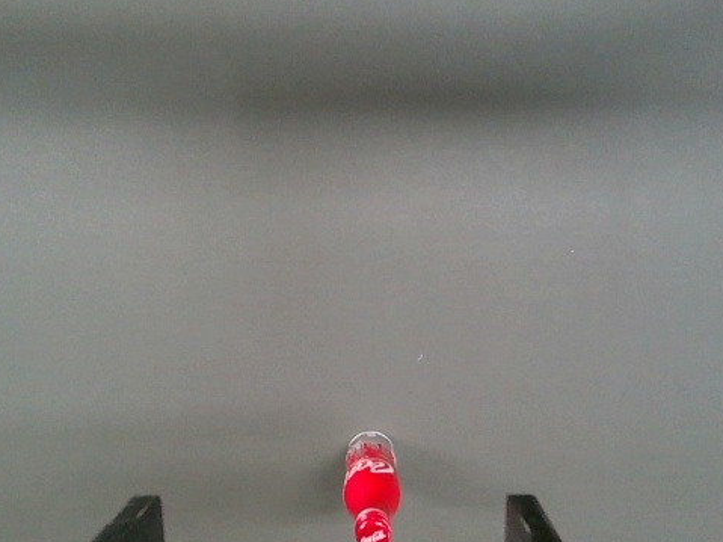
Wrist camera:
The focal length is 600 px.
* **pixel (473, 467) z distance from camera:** 630 mm
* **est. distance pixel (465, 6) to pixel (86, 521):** 669 mm
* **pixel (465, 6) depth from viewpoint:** 610 mm
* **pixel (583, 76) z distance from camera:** 612 mm
